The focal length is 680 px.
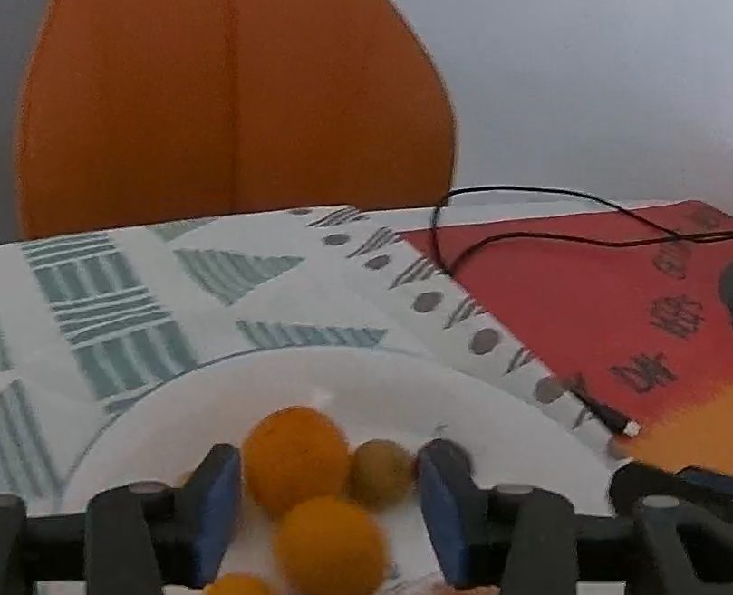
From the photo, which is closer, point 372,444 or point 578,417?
point 372,444

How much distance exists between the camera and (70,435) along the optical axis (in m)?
0.255

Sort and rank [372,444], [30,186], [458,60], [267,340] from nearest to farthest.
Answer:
1. [372,444]
2. [267,340]
3. [30,186]
4. [458,60]

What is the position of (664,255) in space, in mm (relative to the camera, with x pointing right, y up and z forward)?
(260, 37, 550)

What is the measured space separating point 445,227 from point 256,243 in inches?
6.16

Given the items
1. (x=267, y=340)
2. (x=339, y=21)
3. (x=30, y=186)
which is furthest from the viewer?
(x=339, y=21)

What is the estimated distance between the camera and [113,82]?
55.8cm

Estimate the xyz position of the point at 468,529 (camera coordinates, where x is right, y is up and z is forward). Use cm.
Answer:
(1.6, -3.6, 10.1)

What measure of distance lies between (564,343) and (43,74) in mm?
462

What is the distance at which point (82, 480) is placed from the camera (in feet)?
0.654

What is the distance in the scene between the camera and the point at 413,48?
717mm

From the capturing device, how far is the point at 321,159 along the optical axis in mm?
722

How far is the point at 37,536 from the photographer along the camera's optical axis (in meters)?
0.086

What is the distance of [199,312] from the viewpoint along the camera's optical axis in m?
0.345

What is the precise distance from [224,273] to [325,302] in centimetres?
6.2

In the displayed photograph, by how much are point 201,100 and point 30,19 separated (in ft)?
3.102

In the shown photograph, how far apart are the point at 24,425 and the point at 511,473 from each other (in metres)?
0.202

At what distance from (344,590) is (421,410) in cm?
9.5

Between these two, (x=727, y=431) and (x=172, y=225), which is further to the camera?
(x=172, y=225)

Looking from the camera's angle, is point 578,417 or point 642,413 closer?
point 578,417

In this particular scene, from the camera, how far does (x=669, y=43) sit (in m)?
0.742

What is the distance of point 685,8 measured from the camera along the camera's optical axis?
708 mm

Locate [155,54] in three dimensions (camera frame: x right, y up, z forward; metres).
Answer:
(-0.198, 0.231, 0.592)
